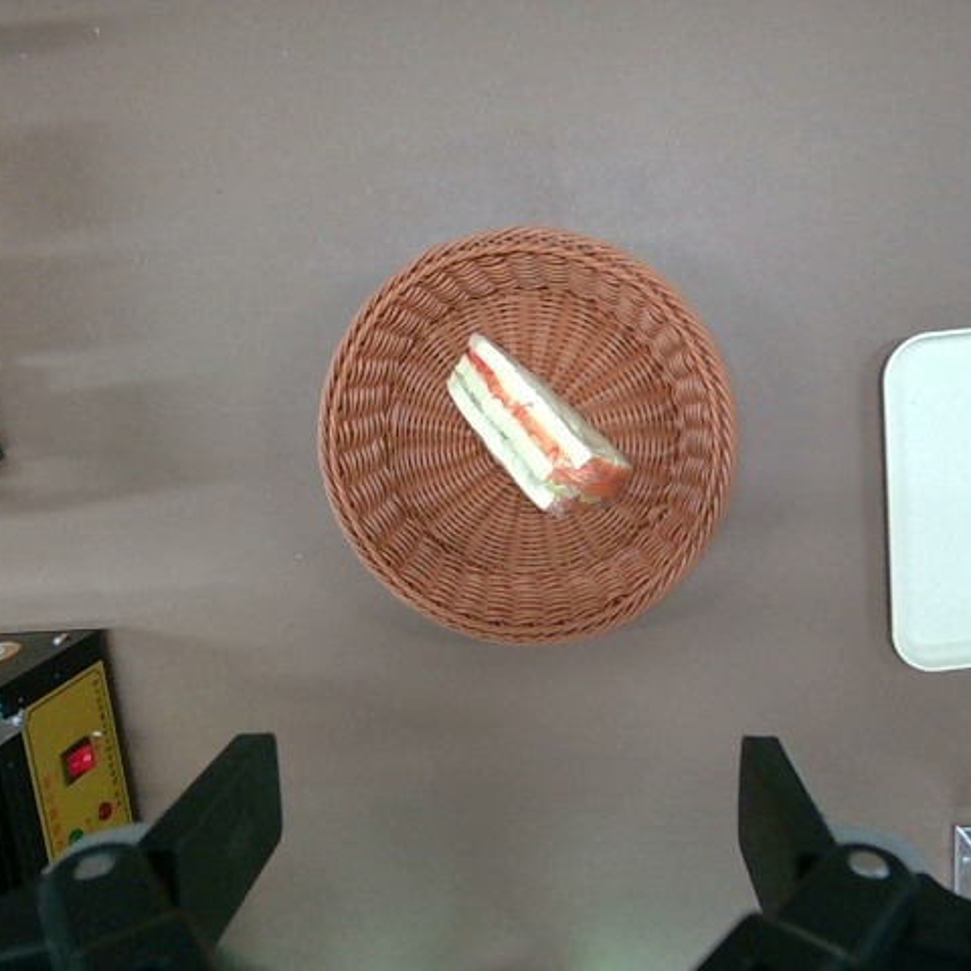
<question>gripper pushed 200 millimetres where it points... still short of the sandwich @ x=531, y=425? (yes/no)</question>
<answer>Yes.</answer>
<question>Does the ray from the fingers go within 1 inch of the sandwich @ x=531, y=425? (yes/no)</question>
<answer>No.</answer>
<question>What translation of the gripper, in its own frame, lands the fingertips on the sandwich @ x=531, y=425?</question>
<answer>13 millimetres to the left, 40 millimetres up and 351 millimetres forward.</answer>
